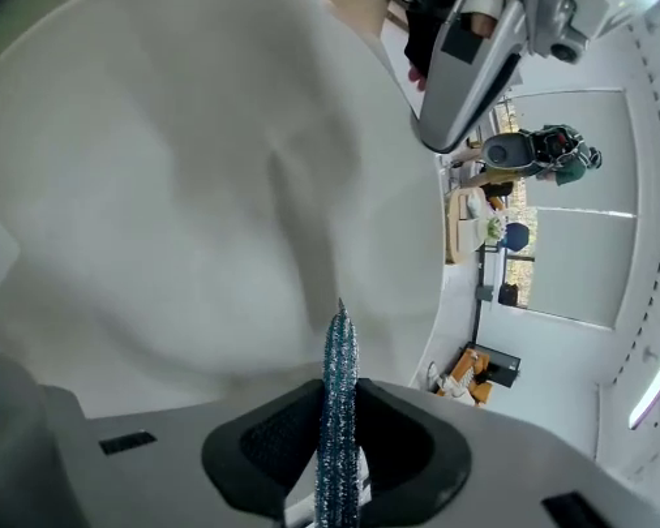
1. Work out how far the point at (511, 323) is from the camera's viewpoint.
around 2.45 meters
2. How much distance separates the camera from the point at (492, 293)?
around 2.60 meters
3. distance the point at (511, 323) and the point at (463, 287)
around 1.33 meters
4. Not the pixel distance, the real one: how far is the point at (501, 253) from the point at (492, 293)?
around 0.67 meters
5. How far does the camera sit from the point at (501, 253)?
around 2.49 meters
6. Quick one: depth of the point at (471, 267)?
around 2.55 meters
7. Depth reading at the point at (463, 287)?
around 2.42 meters
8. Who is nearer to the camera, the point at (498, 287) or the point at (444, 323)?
the point at (444, 323)
